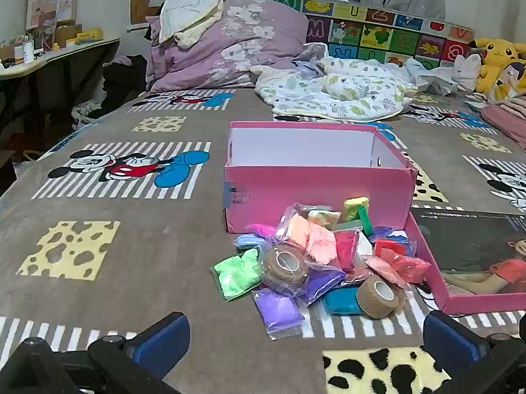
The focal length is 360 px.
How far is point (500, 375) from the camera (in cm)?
7.1
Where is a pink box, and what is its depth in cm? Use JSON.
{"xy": [451, 304], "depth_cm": 41.5}
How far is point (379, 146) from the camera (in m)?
0.656
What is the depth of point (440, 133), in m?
1.060
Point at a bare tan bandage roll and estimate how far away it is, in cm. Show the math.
Location: (376, 297)
Opposite edges: (362, 285), (390, 312)
Apparent span = sqrt((390 - 362)^2 + (312 - 285)^2) = 39 px
Physical span ≈ 4.6 cm
Distance from the camera = focal length * physical span / apparent span = 360 * 4.6 / 39 = 42.5 cm
